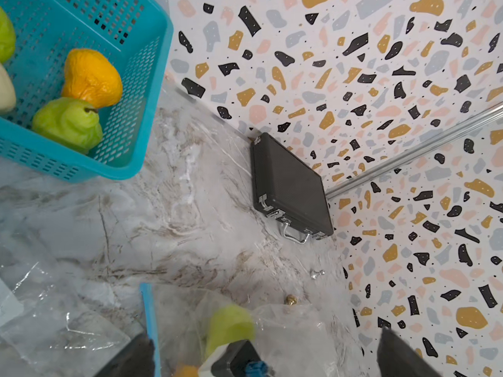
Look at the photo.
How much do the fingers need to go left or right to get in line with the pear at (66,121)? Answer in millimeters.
For the pear at (66,121): 227 mm left.

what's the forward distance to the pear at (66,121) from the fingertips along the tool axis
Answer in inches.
About 9.4 in along the axis.

